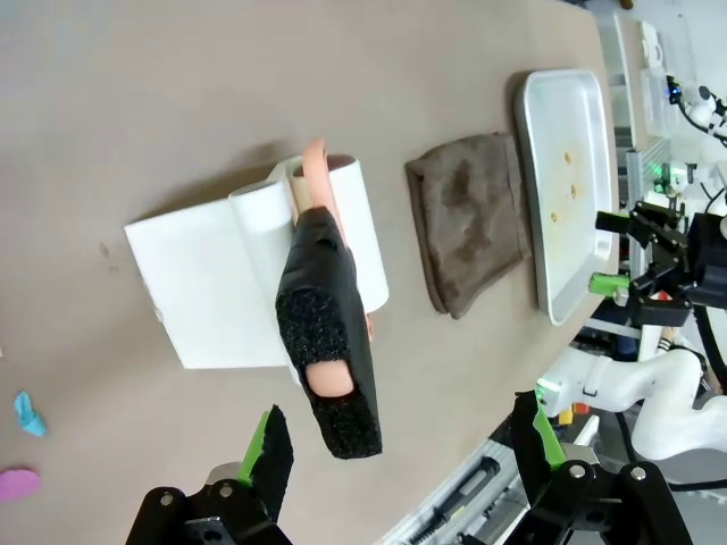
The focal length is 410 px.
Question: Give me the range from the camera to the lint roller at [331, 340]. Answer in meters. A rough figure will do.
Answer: ~0.13 meters

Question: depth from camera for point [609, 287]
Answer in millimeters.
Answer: ~334 millimeters

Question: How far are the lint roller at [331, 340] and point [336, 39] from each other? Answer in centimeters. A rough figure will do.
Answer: ~26 centimeters

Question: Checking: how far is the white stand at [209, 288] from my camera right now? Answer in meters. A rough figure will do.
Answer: ~0.22 meters

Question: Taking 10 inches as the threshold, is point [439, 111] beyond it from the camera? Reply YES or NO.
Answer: YES

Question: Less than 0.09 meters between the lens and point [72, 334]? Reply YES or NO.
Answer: NO

